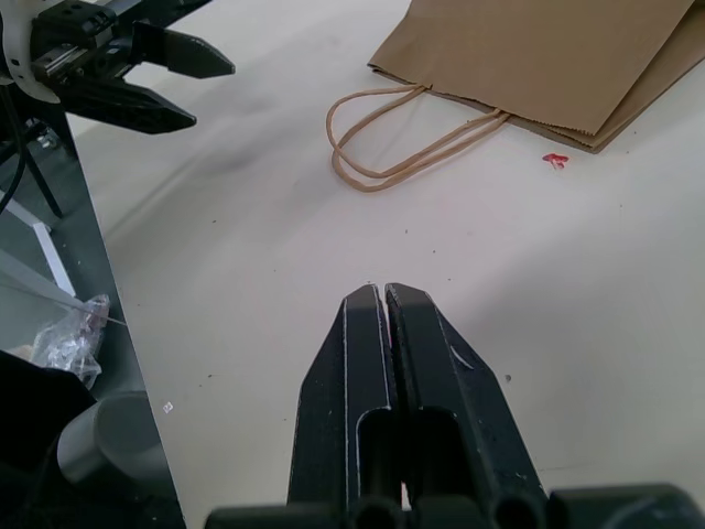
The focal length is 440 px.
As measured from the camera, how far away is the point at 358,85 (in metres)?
0.333

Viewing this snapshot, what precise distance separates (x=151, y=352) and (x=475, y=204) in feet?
0.630

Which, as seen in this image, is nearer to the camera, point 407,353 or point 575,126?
point 407,353

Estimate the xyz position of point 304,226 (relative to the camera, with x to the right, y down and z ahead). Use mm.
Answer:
(-25, -23, 252)

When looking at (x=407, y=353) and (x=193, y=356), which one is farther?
(x=193, y=356)

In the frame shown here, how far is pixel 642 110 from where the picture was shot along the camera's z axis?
8.70 inches

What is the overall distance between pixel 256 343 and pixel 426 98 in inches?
7.79

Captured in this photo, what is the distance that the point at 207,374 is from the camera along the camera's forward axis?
21.4cm

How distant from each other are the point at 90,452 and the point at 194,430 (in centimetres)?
12.8

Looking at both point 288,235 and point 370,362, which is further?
point 288,235

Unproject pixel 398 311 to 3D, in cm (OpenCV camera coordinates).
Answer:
(0.9, 0.8, 7.9)

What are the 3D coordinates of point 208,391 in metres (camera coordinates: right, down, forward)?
(-0.066, 0.060, 0.208)

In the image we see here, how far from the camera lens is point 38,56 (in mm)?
260

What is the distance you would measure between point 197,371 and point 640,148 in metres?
0.243

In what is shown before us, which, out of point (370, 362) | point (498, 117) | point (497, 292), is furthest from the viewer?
point (498, 117)

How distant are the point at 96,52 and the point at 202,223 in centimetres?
12.4

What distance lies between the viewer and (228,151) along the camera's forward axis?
33.5cm

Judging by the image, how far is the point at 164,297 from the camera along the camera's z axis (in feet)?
0.844

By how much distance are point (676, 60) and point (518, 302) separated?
0.168m

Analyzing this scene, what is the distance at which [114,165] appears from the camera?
1.267 feet

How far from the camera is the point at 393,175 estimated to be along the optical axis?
0.255 meters

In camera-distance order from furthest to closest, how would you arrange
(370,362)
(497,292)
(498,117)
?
(498,117) → (497,292) → (370,362)

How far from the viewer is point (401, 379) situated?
0.222 feet
